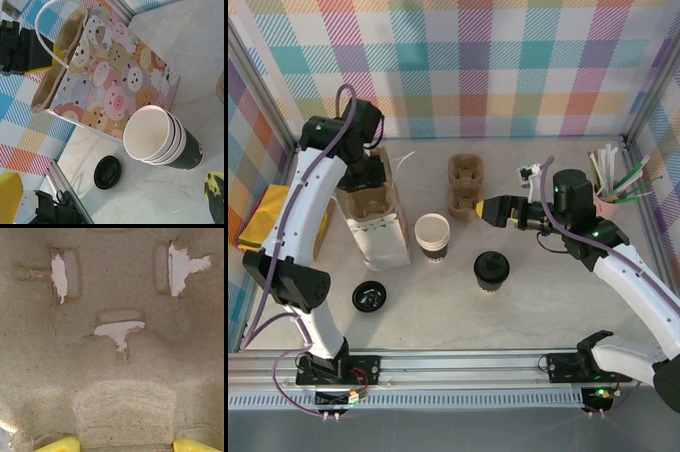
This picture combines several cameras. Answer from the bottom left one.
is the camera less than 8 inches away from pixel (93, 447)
Yep
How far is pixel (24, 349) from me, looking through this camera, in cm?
Roughly 8.5 centimeters
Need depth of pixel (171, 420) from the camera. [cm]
Roughly 8.0 centimeters
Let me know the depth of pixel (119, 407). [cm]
Roughly 7.8 centimeters
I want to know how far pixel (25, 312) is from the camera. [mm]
Roughly 87 millimeters
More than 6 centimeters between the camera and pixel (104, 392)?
Yep
